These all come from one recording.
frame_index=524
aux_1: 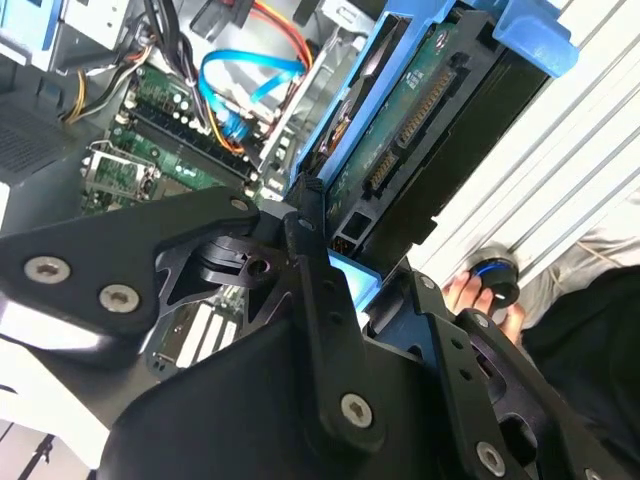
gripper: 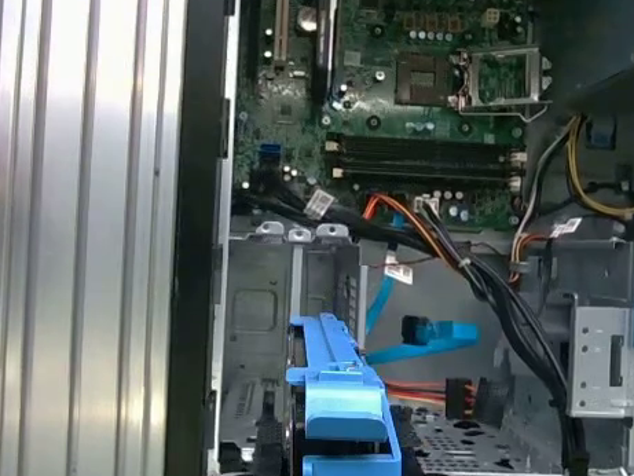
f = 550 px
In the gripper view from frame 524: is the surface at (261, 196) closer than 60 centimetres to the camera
Yep

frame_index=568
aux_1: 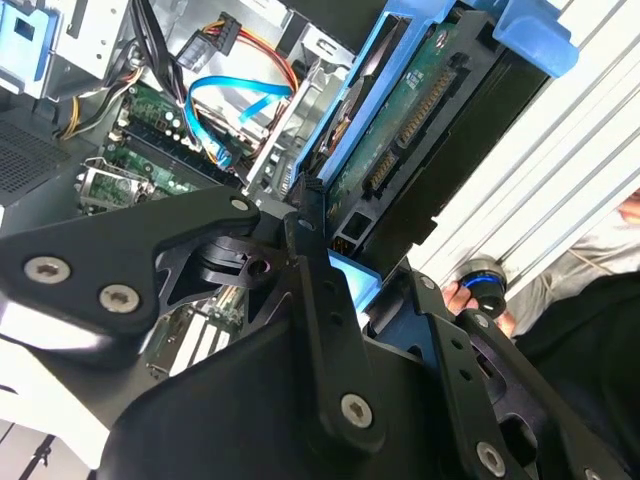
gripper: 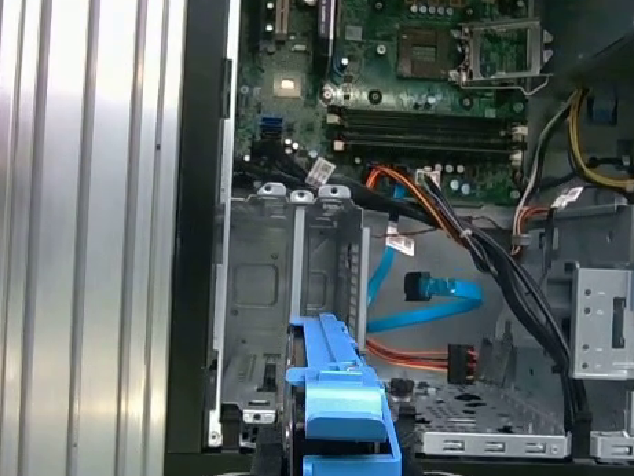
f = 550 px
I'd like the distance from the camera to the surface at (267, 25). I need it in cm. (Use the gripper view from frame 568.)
The surface at (267, 25) has a depth from the camera of 43.0 centimetres.

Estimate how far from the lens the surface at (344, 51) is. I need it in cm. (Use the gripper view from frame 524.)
The surface at (344, 51) sits 44.3 centimetres from the camera.

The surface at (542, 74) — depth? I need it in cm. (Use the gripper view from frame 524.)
The distance between the camera and the surface at (542, 74) comes out to 42.5 centimetres.

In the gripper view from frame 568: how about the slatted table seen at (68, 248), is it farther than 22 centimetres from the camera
Yep

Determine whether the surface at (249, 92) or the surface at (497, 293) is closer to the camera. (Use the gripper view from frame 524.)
The nearer to the camera, of the surface at (249, 92) and the surface at (497, 293), is the surface at (497, 293).

